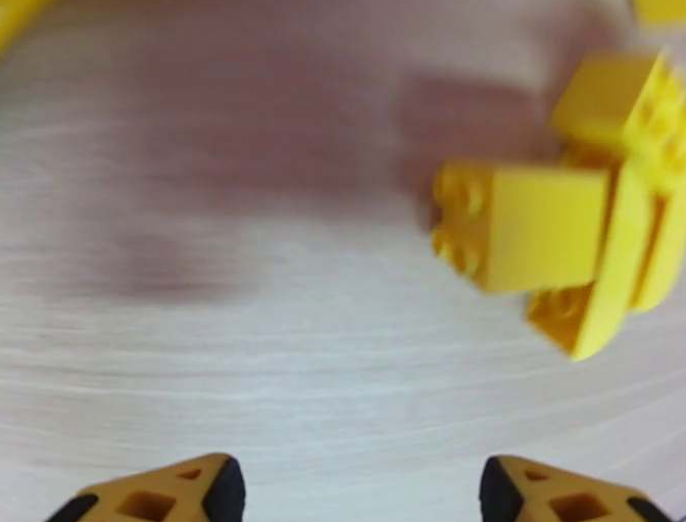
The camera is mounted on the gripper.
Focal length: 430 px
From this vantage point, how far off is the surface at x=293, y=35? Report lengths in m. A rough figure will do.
0.11 meters.

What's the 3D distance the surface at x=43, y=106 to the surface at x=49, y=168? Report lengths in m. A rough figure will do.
0.02 meters.

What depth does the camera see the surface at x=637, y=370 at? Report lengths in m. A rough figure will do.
0.17 meters.

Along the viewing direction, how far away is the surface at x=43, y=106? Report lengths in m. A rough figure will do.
0.10 meters.

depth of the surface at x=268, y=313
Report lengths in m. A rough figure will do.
0.13 meters.

